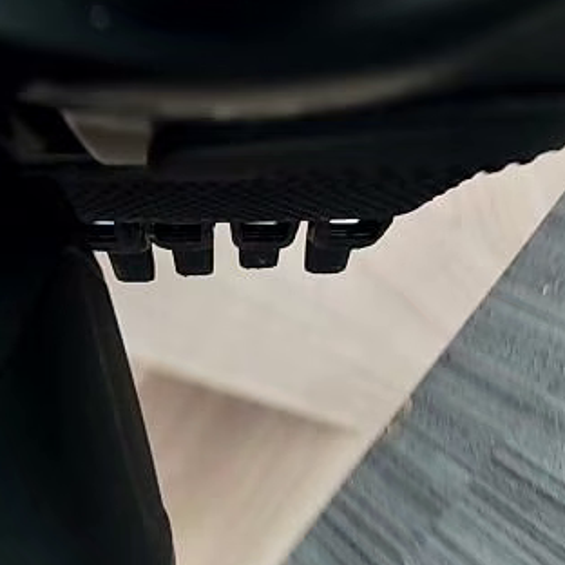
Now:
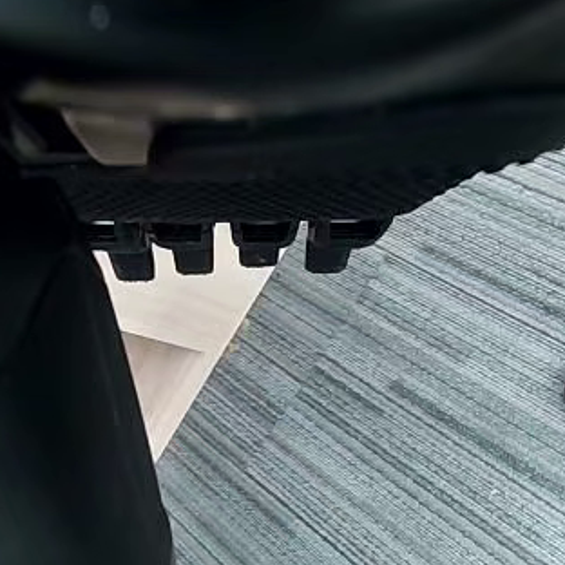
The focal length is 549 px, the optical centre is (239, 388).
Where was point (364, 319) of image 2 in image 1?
[558, 410]
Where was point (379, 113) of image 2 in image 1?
on the gripper
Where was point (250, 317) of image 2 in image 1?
[415, 398]
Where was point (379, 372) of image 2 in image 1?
out of view
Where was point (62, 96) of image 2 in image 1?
on the gripper
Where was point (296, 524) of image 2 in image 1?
out of view
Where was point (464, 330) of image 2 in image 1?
out of view
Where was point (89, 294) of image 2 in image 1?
on the gripper
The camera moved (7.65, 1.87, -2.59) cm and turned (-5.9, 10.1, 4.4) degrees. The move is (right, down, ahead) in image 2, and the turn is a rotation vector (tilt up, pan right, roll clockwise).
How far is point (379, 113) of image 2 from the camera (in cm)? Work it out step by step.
Match in image 1: it moves with the camera, so can't triangulate
Estimated depth: about 5.0 cm
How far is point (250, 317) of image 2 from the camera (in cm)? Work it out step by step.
Match in image 1: (415, 398)
Lens distortion: small
Without the rotation = (415, 398) rotated by (5.9, -10.1, -4.4) degrees = (312, 333)
Shift in x = 312 - 250 = 62 px
Pixels from centre = 312 - 239 = 73 px
Depth = (focal length * move right - pixels from centre * move ahead) / shift = (549 * 7.65 - 73 * (-2.59)) / 62 = (4199.85 - (-189.07)) / 62 = 4388.92 / 62 = 70.8 cm
